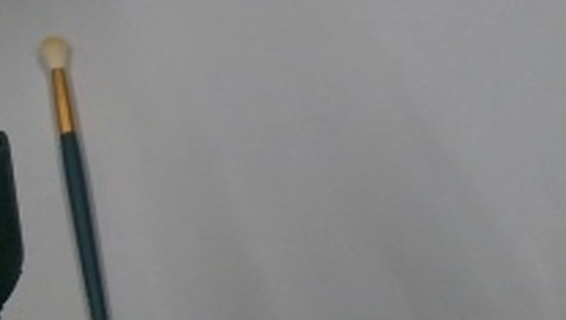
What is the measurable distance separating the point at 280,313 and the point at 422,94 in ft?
0.41

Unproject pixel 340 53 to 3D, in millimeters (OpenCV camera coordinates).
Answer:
(28, -53, 295)

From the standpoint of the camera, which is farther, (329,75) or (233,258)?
(329,75)

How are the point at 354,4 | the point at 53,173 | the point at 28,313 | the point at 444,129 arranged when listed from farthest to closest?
the point at 354,4, the point at 444,129, the point at 53,173, the point at 28,313

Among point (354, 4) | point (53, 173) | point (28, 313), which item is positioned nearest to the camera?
point (28, 313)

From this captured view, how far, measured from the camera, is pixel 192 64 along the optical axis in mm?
283

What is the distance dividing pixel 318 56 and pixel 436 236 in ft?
0.33

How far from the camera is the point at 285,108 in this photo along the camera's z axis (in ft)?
0.91

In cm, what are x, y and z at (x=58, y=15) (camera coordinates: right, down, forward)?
(-11.2, -7.3, 28.7)

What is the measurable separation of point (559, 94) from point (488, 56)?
3.8cm

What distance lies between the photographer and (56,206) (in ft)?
0.81

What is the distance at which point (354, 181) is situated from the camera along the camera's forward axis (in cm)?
26.5

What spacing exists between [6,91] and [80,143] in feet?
0.15

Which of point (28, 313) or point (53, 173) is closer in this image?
point (28, 313)

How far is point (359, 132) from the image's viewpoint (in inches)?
10.87

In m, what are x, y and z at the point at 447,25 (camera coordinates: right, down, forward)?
(0.085, -0.070, 0.310)

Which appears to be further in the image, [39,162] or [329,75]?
[329,75]

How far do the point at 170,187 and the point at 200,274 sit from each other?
0.04 meters

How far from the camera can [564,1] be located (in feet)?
1.07

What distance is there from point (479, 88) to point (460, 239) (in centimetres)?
8.0

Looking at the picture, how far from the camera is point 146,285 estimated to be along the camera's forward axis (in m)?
0.24

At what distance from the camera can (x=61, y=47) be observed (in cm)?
27.1

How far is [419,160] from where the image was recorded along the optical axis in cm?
27.3
